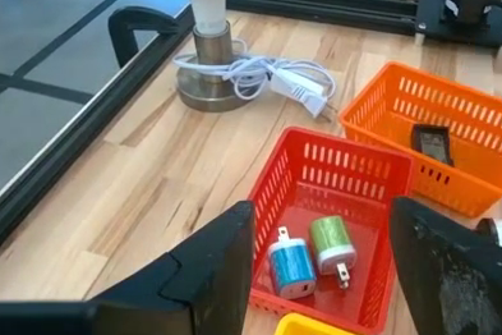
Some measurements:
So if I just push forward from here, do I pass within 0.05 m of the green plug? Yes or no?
No.
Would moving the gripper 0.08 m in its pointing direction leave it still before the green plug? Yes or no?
Yes.
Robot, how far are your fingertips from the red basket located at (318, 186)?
0.271 m.
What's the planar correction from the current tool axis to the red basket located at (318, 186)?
0.016 m right and 0.108 m down.
